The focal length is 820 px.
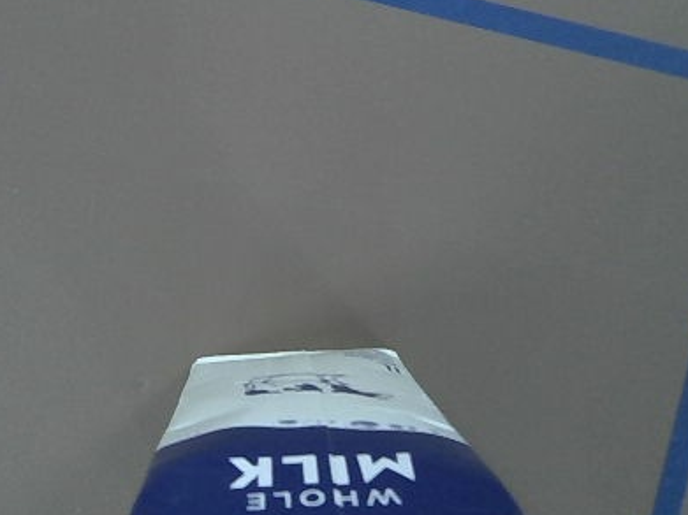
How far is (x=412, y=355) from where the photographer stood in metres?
0.303

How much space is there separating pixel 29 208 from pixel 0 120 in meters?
0.033

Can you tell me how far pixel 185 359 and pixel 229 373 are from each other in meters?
0.039

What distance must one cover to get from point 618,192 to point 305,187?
113 millimetres

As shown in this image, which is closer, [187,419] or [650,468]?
[187,419]

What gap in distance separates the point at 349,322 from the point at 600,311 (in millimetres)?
91

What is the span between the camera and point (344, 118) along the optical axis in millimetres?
296

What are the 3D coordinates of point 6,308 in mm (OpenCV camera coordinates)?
(-122, 19, 287)

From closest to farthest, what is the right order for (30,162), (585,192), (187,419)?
(187,419) → (30,162) → (585,192)

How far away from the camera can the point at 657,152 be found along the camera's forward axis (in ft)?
1.010

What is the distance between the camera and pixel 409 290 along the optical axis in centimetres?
30.1

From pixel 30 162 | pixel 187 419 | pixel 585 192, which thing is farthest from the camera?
pixel 585 192

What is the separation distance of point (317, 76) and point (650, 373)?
0.162m

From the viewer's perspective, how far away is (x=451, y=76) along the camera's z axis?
0.299m

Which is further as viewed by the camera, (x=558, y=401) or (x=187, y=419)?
(x=558, y=401)

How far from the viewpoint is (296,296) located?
0.298m

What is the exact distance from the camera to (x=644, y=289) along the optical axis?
12.20 inches

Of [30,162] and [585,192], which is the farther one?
[585,192]

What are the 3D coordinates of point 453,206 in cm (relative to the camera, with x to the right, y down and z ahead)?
(3.9, -1.9, 30.2)

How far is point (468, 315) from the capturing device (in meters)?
0.304

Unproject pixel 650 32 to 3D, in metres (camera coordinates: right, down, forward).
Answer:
(0.110, -0.082, 0.305)

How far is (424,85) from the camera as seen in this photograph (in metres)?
0.298

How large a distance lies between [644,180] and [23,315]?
0.756 feet
